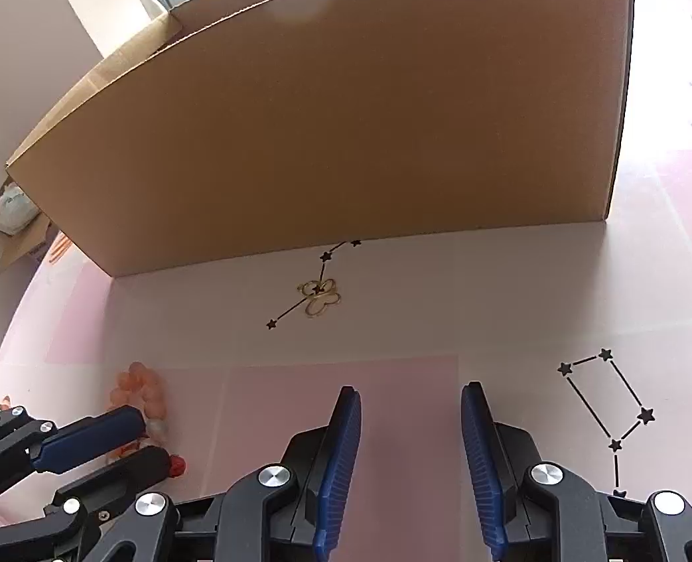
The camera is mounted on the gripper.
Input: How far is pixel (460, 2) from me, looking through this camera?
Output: 8.4 centimeters
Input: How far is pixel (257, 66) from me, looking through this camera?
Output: 11.0 centimeters
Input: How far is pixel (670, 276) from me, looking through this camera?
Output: 11.6 centimeters
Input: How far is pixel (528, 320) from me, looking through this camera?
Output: 13.1 centimeters
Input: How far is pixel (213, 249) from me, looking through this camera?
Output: 20.5 centimeters
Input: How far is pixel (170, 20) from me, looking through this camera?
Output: 28.3 centimeters
